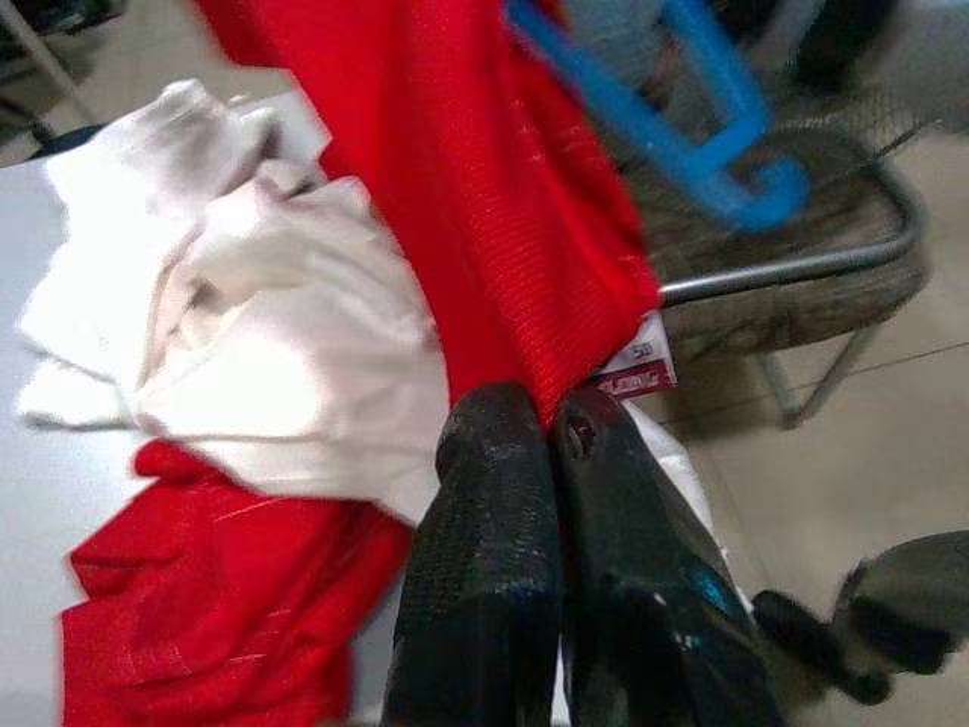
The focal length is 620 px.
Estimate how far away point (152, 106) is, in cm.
41.4
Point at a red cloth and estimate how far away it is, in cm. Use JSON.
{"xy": [233, 594], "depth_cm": 23.9}
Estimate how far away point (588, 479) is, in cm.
6.8
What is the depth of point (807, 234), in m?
0.71
